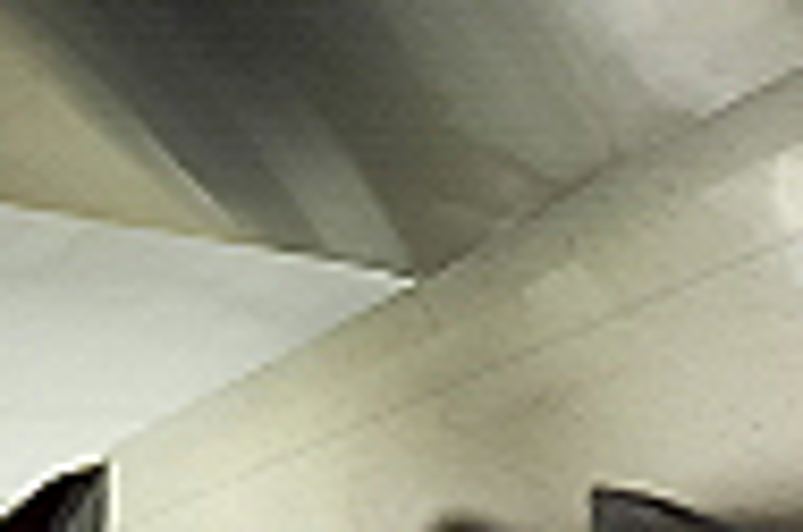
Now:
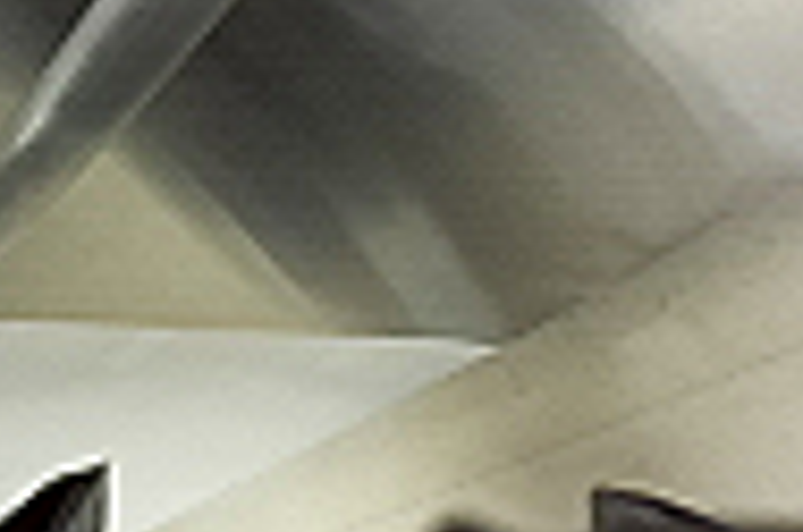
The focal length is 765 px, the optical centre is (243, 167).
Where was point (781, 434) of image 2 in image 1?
[667, 363]
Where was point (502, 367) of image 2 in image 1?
[419, 301]
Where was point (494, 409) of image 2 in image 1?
[410, 345]
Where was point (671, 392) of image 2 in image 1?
[572, 326]
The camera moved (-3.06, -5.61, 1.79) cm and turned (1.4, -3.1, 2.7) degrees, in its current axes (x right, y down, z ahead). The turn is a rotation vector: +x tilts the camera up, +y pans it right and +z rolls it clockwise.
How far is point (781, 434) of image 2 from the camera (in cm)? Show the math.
Same point in image 1: (667, 363)
Lens distortion: small
Corrected for the turn = (667, 363) rotated by (-1.4, 3.1, -2.7) degrees = (736, 368)
Parallax in y = 368 - 434 = -66 px
Pixels from centre = 368 - 167 = 201 px
Depth = (focal length * move down - pixels from centre * move ahead) / parallax = (765 * (-5.61) - 201 * 1.79) / (-66) = (-4291.65 - 359.79) / (-66) = -4651.44 / (-66) = 70.5 cm
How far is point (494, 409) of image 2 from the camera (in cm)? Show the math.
Same point in image 1: (410, 345)
Lens distortion: small
Corrected for the turn = (410, 345) rotated by (-1.4, 3.1, -2.7) degrees = (464, 358)
Parallax in y = 358 - 409 = -51 px
Pixels from centre = 358 - 167 = 191 px
Depth = (focal length * move down - pixels from centre * move ahead) / parallax = (765 * (-5.61) - 191 * 1.79) / (-51) = (-4291.65 - 341.89) / (-51) = -4633.54 / (-51) = 90.9 cm
